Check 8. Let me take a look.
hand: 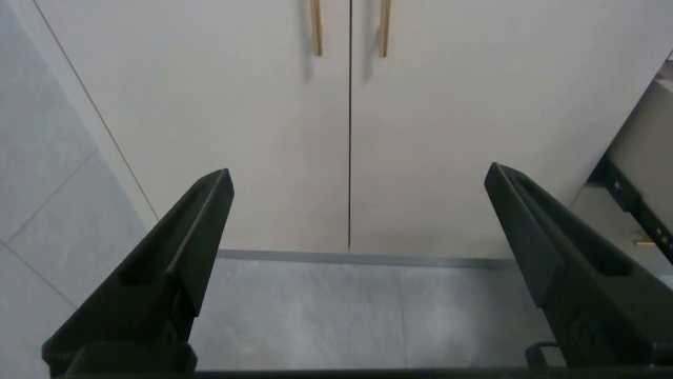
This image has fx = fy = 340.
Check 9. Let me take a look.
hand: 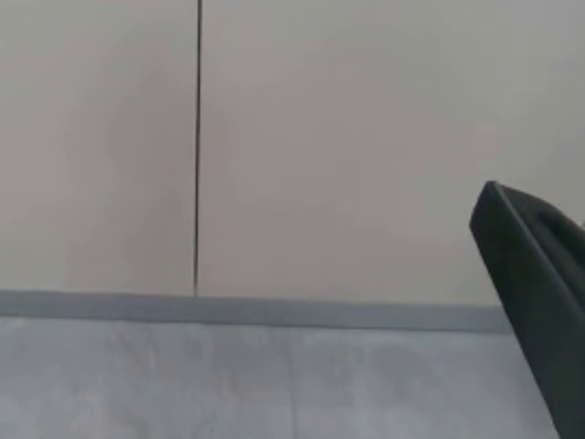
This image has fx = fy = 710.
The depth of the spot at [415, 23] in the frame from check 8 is 17.5 in.
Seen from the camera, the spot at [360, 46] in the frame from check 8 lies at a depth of 18.4 in.
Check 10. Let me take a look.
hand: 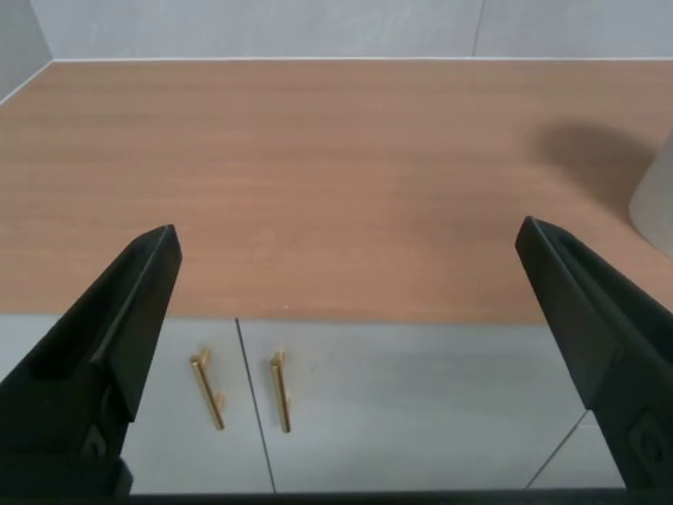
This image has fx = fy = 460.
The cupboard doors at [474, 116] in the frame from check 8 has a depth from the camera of 21.0 in.
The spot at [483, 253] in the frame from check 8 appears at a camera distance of 30.8 in.
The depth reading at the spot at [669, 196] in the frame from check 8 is 18.3 in.
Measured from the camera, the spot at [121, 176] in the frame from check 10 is 22.4 in away.
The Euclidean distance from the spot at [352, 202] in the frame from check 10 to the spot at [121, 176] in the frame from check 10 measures 11.6 in.
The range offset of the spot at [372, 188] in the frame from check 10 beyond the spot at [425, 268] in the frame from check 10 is 3.9 in.
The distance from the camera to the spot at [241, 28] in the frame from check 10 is 32.9 in.
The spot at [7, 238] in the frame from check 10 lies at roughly 19.0 in from the camera.
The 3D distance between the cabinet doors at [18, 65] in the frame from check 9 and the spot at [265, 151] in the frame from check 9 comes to 10.3 in.
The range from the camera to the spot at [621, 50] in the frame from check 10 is 34.7 in.
